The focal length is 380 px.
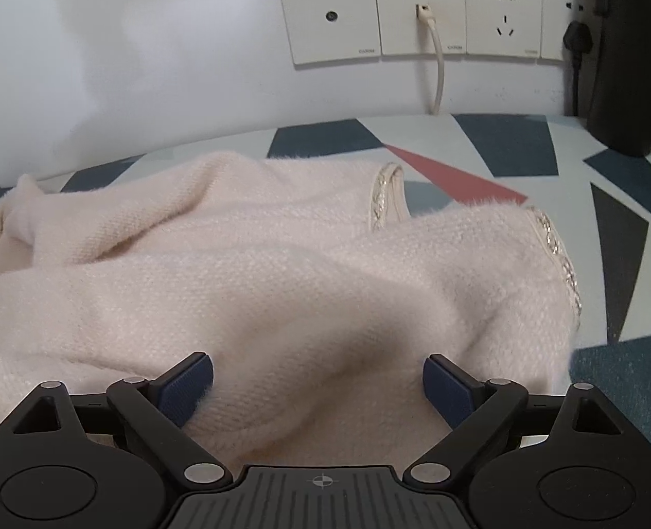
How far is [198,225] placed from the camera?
250 millimetres

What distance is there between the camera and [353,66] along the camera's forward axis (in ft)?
1.125

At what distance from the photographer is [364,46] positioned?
326mm

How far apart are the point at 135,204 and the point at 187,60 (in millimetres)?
185

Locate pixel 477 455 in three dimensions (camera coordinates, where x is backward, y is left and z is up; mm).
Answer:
(-62, -29, -36)

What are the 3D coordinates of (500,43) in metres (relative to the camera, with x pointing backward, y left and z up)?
(-0.310, -0.176, 0.221)

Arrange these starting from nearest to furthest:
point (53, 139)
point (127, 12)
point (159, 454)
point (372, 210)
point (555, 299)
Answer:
point (159, 454), point (555, 299), point (372, 210), point (127, 12), point (53, 139)

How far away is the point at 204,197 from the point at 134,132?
0.660 ft

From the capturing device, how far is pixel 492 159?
296 millimetres

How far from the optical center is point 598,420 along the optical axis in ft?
0.230

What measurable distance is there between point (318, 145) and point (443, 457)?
0.316 meters

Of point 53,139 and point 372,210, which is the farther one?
point 53,139

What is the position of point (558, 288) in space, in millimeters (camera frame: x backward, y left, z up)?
(-139, -96, -10)

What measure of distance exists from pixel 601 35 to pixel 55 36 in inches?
22.46

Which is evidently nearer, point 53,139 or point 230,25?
point 230,25

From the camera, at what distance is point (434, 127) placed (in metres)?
0.344

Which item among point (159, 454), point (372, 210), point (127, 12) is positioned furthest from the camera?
point (127, 12)

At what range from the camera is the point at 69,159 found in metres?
0.406

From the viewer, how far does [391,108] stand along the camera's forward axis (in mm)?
373

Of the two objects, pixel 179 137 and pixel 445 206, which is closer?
pixel 445 206

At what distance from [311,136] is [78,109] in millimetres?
284

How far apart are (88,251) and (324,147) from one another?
21.9cm

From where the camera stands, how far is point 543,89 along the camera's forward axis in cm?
34.0
